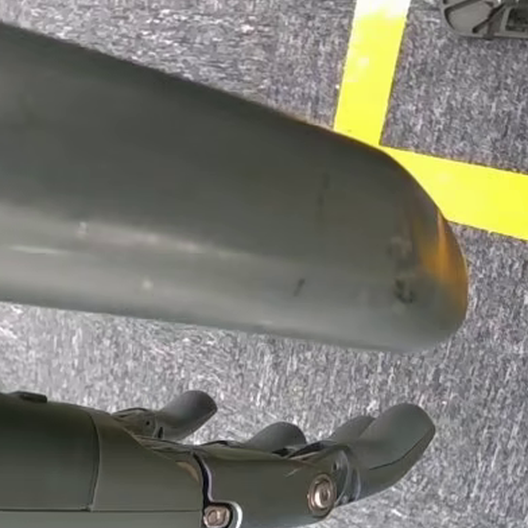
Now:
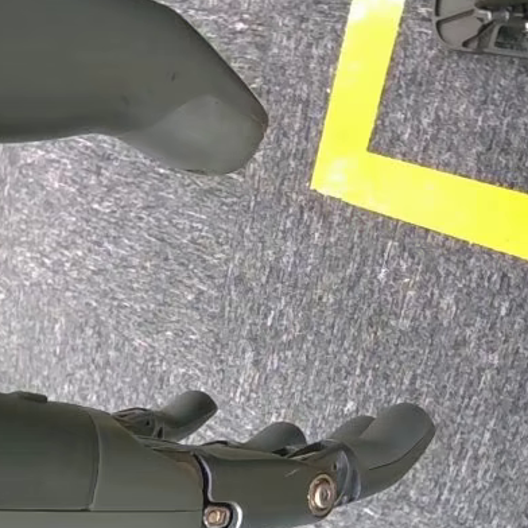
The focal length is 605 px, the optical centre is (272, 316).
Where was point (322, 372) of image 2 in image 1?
[343, 372]
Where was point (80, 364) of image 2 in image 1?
[98, 375]
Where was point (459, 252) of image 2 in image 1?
[479, 242]
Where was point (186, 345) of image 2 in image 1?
[204, 351]
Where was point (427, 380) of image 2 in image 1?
[451, 374]
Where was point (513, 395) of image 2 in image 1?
out of view
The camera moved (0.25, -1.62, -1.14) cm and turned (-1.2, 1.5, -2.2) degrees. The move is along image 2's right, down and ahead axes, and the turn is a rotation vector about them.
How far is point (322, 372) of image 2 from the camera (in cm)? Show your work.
Same point in image 1: (343, 372)
Lens distortion: small
With the camera's turn undone = (343, 372) rotated by (1.2, -1.5, 2.2) degrees = (325, 361)
Disparity in y = 361 - 372 = -11 px
Pixels from centre = 361 - 316 = 45 px
Depth = (focal length * move down - pixels from centre * move ahead) / disparity = (605 * (-1.62) - 45 * (-1.14)) / (-11) = (-980.1 - (-51.3)) / (-11) = -928.8 / (-11) = 84.4 cm
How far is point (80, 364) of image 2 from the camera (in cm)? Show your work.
Same point in image 1: (98, 375)
Lens distortion: small
With the camera's turn undone = (98, 375) rotated by (1.2, -1.5, 2.2) degrees = (79, 356)
Disparity in y = 356 - 364 = -8 px, too small to triangulate
Depth ≈ 113.3 cm
